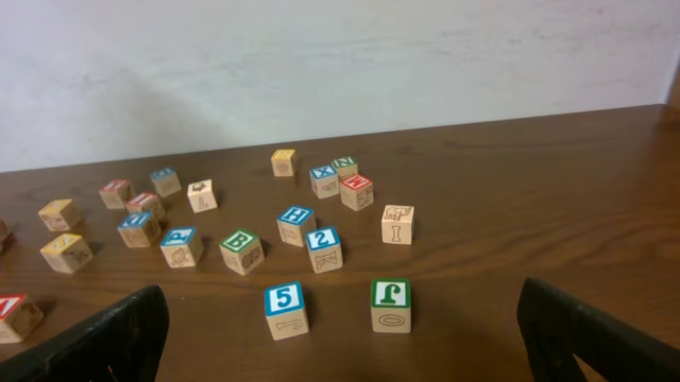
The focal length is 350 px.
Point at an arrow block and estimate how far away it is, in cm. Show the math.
Pixel: (22, 314)
Endpoints: (21, 294), (21, 341)
Apparent size = 341 − 294 = 47 px
Actual size ≈ 4.0 cm
Distance from the camera = focal length × actual size / apparent size = 350 × 4.0 / 47 = 29.8 cm
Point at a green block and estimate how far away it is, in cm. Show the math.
Pixel: (390, 290)
Endpoints: (371, 293), (409, 293)
Apparent size = 409 − 371 = 38 px
Actual size ≈ 3.0 cm
Distance from the camera = focal length × actual size / apparent size = 350 × 3.0 / 38 = 27.6 cm
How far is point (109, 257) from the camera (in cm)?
39.4
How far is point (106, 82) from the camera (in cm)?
57.0
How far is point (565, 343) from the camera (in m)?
0.08
